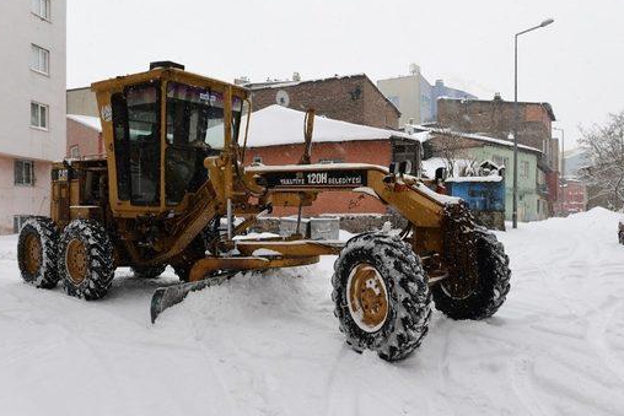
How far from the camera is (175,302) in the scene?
583 cm

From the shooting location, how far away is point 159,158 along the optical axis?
23.1 feet

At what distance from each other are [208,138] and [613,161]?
44294mm

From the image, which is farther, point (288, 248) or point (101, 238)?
point (101, 238)

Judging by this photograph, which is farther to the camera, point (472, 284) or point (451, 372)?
point (472, 284)

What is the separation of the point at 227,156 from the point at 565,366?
3.91 m

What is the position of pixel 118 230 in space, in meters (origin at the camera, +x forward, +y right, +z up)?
(7.68, -2.55, -0.30)

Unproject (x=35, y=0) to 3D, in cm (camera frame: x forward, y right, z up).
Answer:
(2493, -1163, 873)

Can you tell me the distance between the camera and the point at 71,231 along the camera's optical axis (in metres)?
7.21

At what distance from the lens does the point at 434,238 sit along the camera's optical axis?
524 cm

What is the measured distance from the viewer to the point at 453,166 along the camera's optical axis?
1156 inches

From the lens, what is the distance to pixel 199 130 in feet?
24.0

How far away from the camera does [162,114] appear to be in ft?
22.7

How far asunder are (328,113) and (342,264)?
30849 millimetres

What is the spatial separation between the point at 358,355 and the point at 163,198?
3584 mm

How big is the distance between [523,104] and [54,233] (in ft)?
176

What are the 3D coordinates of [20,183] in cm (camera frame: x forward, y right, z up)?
(2412, -1196, 100)

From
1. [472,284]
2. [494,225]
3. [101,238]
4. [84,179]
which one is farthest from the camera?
[494,225]

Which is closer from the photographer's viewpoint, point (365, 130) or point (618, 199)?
point (365, 130)

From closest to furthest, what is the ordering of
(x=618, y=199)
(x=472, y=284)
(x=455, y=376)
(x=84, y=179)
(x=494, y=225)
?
(x=455, y=376)
(x=472, y=284)
(x=84, y=179)
(x=494, y=225)
(x=618, y=199)

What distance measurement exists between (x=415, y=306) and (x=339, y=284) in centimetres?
80

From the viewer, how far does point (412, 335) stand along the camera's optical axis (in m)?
4.18

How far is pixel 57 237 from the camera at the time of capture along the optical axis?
795 centimetres
